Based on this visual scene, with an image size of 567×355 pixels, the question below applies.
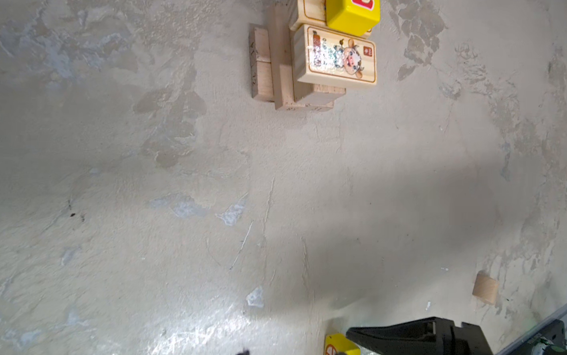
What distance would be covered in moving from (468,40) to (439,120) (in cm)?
12.7

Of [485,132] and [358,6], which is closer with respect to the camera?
[358,6]

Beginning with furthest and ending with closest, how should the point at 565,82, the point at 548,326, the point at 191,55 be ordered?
the point at 565,82 > the point at 548,326 > the point at 191,55

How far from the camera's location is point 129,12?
195 millimetres

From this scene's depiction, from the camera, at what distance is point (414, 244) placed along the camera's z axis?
31.2 cm

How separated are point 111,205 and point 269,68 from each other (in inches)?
5.87

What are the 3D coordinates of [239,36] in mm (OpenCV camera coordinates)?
(-36, -108, 228)

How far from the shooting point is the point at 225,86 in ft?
0.727

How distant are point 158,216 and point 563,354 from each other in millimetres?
580

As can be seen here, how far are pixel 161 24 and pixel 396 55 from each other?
0.795ft

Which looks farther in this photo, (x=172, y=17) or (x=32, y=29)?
(x=172, y=17)

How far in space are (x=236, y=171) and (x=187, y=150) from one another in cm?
3.9

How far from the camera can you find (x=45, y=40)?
0.175 meters

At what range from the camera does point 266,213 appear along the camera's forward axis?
23.3cm

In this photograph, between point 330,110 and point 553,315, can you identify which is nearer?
point 330,110

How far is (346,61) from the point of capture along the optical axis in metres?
0.183

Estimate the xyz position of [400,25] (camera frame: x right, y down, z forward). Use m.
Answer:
(0.136, -0.164, 0.313)

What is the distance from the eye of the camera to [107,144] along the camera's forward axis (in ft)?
0.610

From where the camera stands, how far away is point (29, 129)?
0.170m

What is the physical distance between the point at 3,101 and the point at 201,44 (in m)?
0.125

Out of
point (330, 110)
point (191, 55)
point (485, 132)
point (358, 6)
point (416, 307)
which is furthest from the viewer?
point (485, 132)

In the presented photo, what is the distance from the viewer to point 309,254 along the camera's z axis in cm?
25.0

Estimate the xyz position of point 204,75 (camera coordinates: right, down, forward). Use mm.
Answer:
(-61, -74, 215)
